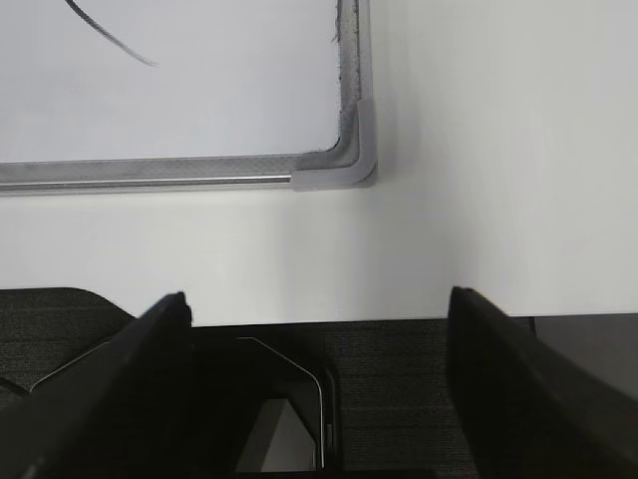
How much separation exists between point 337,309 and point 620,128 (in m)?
0.182

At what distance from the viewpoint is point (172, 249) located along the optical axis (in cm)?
27.4

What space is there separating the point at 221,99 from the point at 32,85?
11.0 cm

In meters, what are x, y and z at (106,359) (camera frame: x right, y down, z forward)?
(-0.038, 0.025, 0.087)

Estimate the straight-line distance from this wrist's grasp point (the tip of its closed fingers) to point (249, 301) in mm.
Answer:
154

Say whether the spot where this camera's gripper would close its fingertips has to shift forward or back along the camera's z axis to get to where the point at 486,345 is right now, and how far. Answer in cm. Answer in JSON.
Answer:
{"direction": "back", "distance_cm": 2.7}

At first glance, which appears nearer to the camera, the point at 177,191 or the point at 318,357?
the point at 177,191

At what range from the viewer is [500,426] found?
0.090 metres

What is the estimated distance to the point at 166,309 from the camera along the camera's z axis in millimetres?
106

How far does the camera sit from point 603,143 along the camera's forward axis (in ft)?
0.875

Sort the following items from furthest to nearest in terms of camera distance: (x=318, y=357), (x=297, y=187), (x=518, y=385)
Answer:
(x=318, y=357) → (x=297, y=187) → (x=518, y=385)

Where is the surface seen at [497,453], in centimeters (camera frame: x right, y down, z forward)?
(3.3, 4.3, 9.1)

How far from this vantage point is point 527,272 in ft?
0.863

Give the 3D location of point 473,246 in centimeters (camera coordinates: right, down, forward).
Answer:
(8.2, 1.4, 26.6)

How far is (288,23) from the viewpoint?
0.887ft

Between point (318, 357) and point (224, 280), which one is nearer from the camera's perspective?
point (224, 280)

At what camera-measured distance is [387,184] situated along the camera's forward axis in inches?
10.68

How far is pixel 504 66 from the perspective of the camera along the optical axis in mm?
274

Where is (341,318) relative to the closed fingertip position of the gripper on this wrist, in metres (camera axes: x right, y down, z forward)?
(0.012, 0.027, 0.144)

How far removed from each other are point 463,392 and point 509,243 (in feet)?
0.572

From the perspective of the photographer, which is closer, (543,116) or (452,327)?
(452,327)

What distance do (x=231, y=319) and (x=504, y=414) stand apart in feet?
0.656

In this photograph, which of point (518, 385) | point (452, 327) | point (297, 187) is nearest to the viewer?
point (518, 385)

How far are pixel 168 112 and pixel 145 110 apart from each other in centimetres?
1.4

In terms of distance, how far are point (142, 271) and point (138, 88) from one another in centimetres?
10.3

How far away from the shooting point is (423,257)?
10.48 inches

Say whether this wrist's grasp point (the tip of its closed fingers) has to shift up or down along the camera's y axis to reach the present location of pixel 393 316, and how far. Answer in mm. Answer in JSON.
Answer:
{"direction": "down", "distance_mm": 26}
